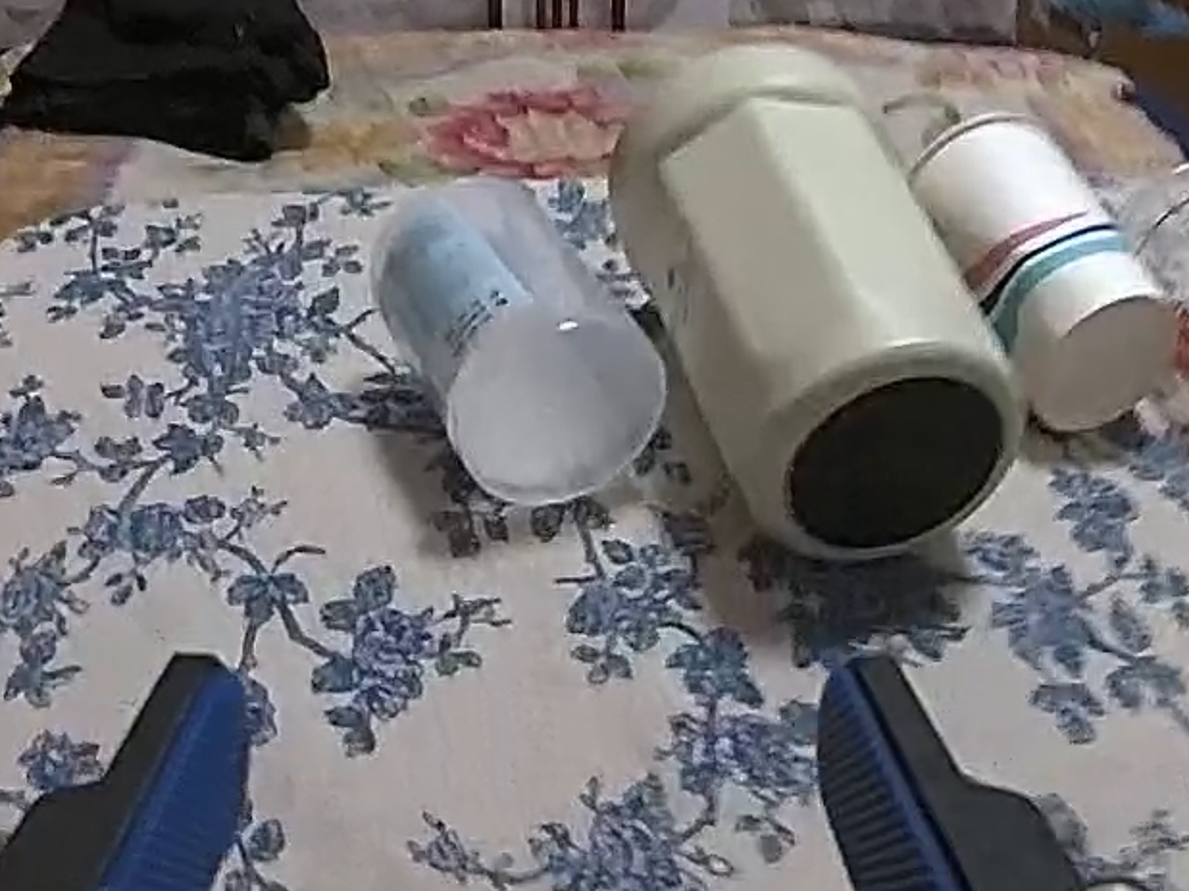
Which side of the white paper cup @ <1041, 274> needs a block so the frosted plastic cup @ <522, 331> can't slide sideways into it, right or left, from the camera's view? Left.
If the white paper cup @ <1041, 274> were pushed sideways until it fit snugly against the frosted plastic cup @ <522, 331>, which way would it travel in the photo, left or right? Left.
